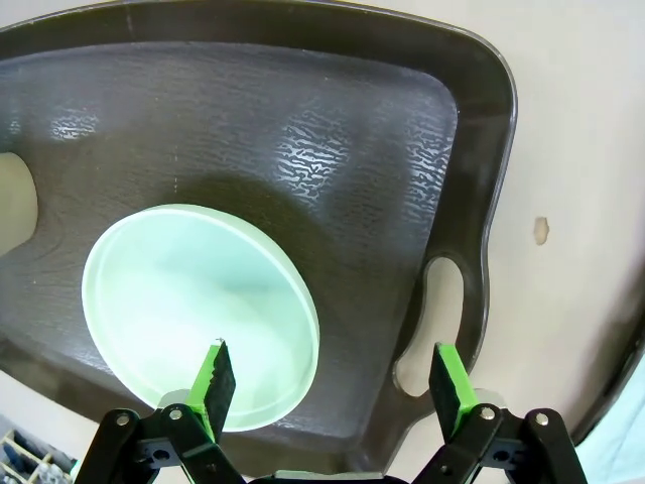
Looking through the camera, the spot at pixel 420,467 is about 24.6 cm away.
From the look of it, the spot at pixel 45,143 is 18.0 cm from the camera.
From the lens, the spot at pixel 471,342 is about 16.0 cm away.
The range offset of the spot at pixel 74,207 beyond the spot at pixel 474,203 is 4.0 cm.
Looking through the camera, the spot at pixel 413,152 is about 16.5 cm away.
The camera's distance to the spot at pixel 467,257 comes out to 15.9 cm.
